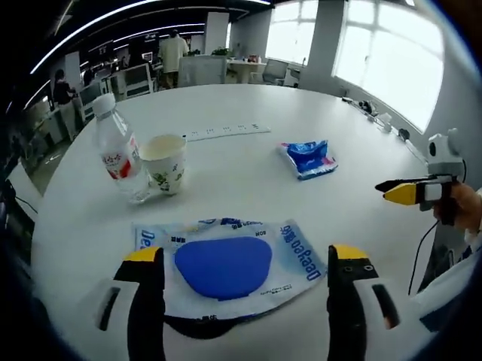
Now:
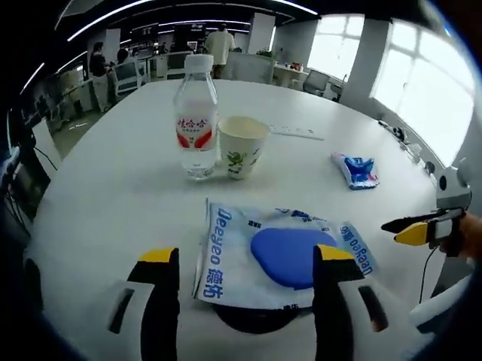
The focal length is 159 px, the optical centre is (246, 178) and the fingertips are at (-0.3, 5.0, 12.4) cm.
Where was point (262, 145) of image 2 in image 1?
[181, 160]
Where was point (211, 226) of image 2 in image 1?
[136, 246]
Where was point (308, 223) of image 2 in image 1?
[238, 230]
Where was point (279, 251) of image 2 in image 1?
[200, 264]
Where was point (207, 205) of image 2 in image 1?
[132, 229]
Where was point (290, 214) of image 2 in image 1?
[218, 223]
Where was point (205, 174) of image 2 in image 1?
[142, 197]
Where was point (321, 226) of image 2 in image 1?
[255, 231]
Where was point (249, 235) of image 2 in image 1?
[172, 251]
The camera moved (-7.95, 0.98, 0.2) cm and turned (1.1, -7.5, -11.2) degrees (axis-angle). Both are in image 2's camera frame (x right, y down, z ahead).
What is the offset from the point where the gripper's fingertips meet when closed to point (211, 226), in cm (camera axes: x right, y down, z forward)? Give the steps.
Match in image 1: (136, 246)
Lens distortion: too large to triangulate
Depth ≈ 14.1 cm
Right of the camera ≈ -3.2 cm
Down from the camera ≈ 4.4 cm
From the fingertips = (right, down, depth) - fingertips = (-3.2, 4.4, 14.1) - (-0.3, 5.0, 12.4) = (-2.9, -0.6, 1.7) cm
Between the fingers? no
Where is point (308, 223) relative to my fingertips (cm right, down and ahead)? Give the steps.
Match in image 1: (238, 230)
Lens distortion: too large to triangulate
Depth ≈ 19.3 cm
Right of the camera ≈ 8.2 cm
Down from the camera ≈ 5.9 cm
From the fingertips = (right, down, depth) - fingertips = (8.2, 5.9, 19.3) - (-0.3, 5.0, 12.4) = (8.5, 0.9, 6.9) cm
Between the fingers? no
